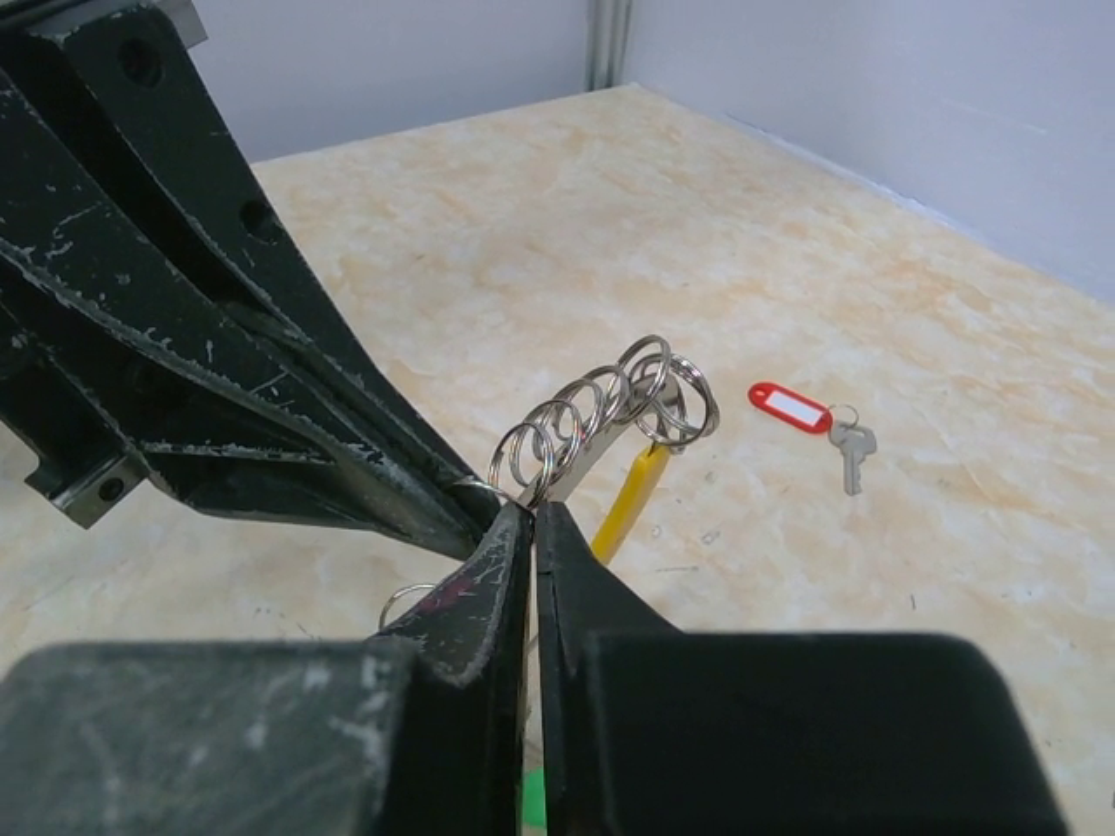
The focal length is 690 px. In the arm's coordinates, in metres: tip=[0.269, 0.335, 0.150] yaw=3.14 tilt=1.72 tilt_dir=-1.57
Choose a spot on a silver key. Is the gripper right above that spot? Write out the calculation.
Silver key: pixel (854, 443)
Going straight down, the gripper lands at: (518, 772)
Offset right in the picture ≈ 0.176 m
Offset up in the picture ≈ 0.169 m
Picture right, in the arm's axes = (cos(yaw), sin(yaw)) = (cos(3.14), sin(3.14)) = (-1.000, 0.002)
Picture up, in the arm's axes = (-sin(yaw), cos(yaw)) = (-0.002, -1.000)
Move = offset right × picture right + offset up × picture up = 0.176 × (-1.000, 0.002) + 0.169 × (-0.002, -1.000) = (-0.176, -0.169) m
Goal = tip + move = (0.269, 0.335) + (-0.176, -0.169) = (0.093, 0.166) m
Length of the move = √((-0.176)² + (-0.169)²) = 0.244 m
Lined up (within 0.02 m)? 0.244 ≥ 0.02, so no
